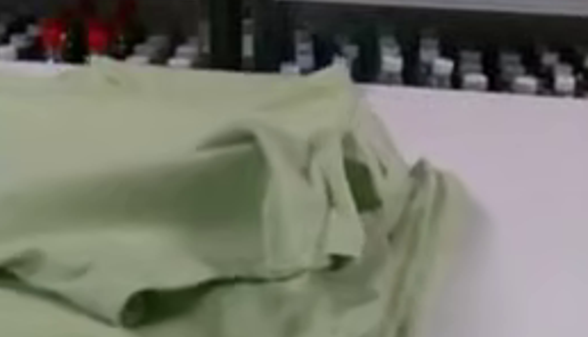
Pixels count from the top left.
Question: How far back from the lens is pixel (x=281, y=101)?
Answer: 46.6 cm

Question: Depth estimate for pixel (x=37, y=96), please.
Answer: 44.4 cm

Question: How far away does pixel (x=429, y=206) sit from the point where this was shot?
Answer: 32.5 cm

Question: Is the camera closer to pixel (x=477, y=160) than to pixel (x=83, y=301)? Return a boolean.
Answer: False

Question: Pixel (x=215, y=283) is how far from the camera?
Answer: 28.0 cm

Question: Work out how far pixel (x=454, y=299) is from the camera's viewpoint.
Answer: 29.4 cm

